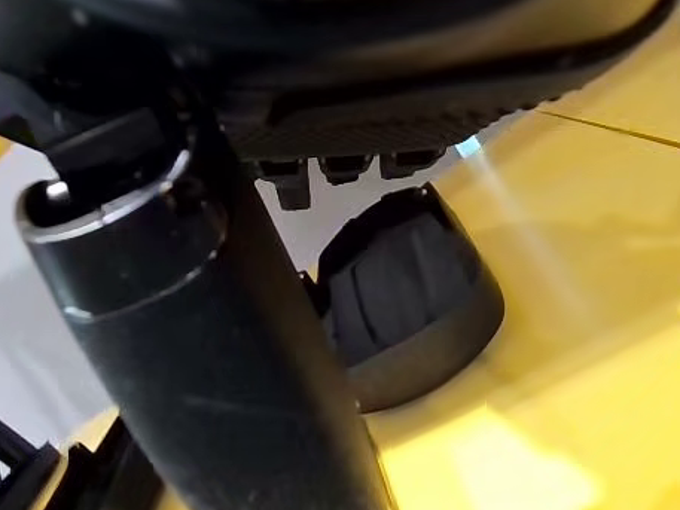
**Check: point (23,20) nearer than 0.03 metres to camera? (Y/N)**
N

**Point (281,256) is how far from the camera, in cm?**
7.6 centimetres

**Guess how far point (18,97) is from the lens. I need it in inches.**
2.3 inches

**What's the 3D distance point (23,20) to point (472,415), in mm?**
234 millimetres

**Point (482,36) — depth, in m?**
0.059 metres

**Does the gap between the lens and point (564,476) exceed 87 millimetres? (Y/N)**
Y

